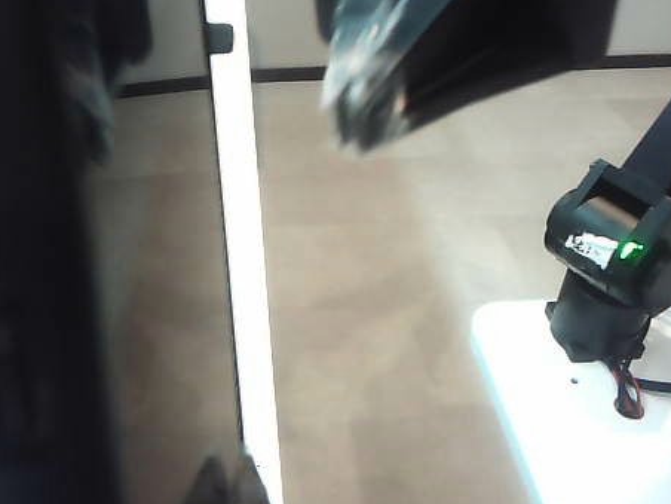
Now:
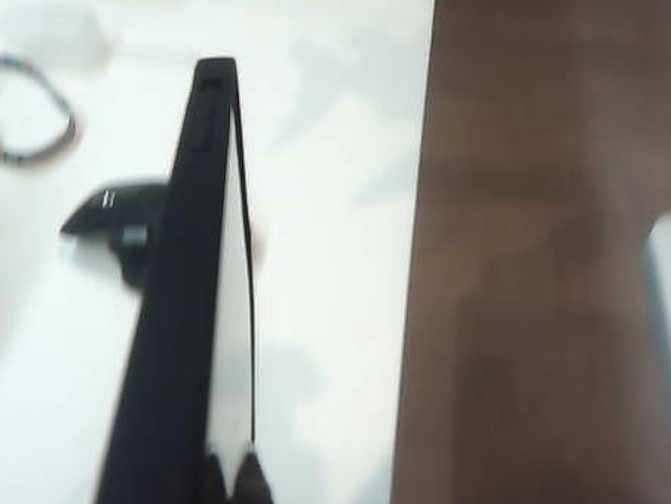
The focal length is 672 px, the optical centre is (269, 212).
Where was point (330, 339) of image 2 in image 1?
hidden
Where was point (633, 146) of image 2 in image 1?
[465, 243]
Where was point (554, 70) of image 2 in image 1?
[384, 189]
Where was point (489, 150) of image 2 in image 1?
[344, 271]
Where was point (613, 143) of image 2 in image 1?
[448, 243]
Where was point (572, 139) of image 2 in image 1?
[413, 246]
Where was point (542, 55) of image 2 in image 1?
[371, 178]
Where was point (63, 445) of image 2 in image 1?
out of view
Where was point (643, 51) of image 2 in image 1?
[452, 160]
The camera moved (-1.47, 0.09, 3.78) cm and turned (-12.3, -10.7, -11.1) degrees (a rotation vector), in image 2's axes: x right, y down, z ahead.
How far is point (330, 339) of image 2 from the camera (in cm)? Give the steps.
Match in image 1: hidden, so can't triangulate
Depth ≈ 41.1 cm
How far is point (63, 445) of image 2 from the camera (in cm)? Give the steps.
Match in image 1: out of view, so can't triangulate
Depth ≈ 36.8 cm
